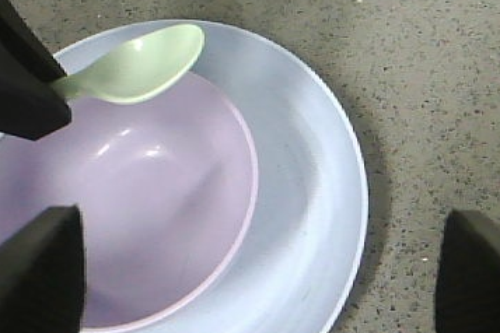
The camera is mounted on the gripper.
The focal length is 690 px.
Should the operator aim the camera further right or left to push the spoon at (143, 66) out of the frame sooner? right
Suppose a robot drags the lilac bowl at (158, 171) a little to the left. Relative to the image, is that away from the centre or toward the centre? away from the centre
Which edge of the photo, right or left, is the spoon at (143, 66) farther from? right
